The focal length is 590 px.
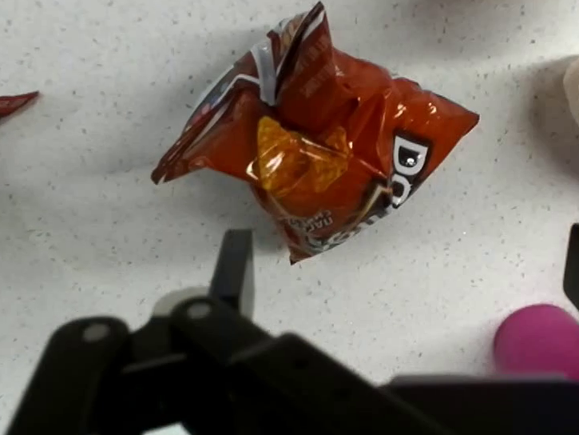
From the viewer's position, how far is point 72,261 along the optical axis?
1.171 feet

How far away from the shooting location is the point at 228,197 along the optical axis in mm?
342

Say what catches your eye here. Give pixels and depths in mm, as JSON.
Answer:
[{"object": "red snack bag", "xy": [343, 134], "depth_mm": 252}]

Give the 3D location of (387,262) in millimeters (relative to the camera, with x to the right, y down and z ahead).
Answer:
(62, 28, 371)

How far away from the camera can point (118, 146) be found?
324 mm

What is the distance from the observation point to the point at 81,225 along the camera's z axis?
0.346 meters

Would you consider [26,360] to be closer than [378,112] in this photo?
No

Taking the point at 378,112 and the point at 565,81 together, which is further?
the point at 565,81

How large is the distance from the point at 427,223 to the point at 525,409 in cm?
27.5

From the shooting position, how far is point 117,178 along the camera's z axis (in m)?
0.333

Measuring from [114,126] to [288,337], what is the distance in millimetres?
247

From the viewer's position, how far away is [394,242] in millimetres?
364

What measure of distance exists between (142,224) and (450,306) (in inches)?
8.08

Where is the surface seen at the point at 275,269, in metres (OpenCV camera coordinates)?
(-0.008, 0.032, 0.369)

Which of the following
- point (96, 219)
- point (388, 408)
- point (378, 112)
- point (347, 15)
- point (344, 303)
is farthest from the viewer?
point (344, 303)

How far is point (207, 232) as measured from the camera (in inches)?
13.90

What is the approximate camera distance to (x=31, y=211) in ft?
1.113

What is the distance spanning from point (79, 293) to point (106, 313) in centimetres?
2.1
